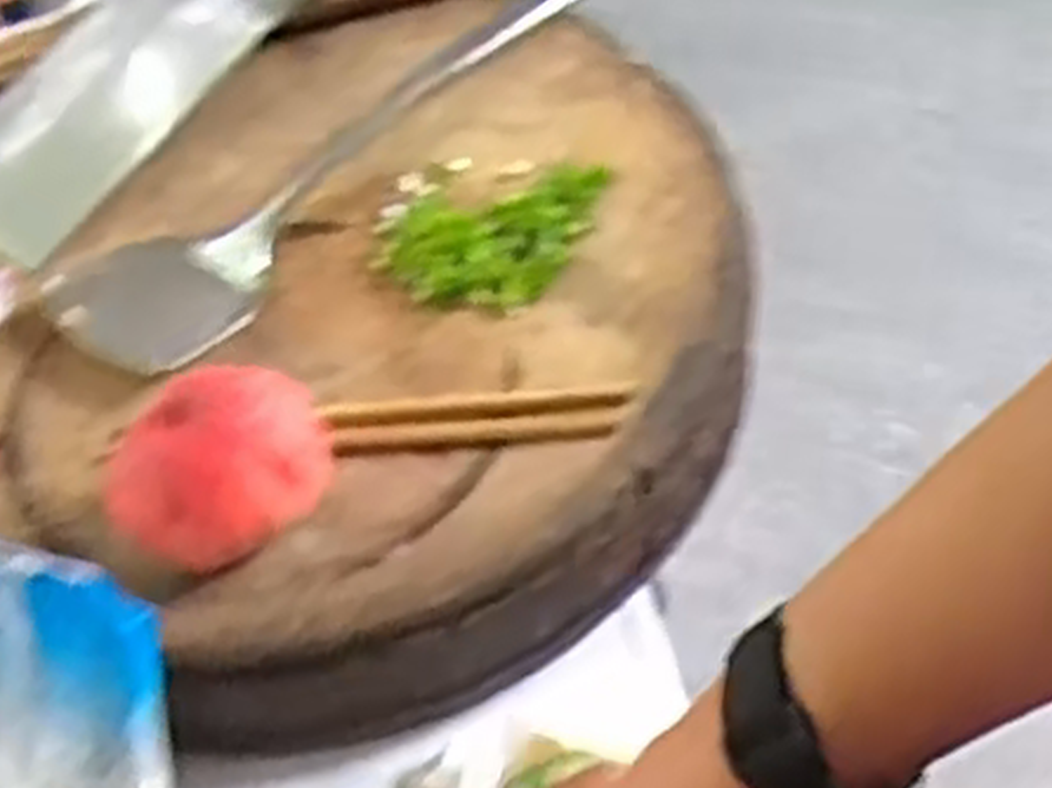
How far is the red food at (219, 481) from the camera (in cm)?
64.4
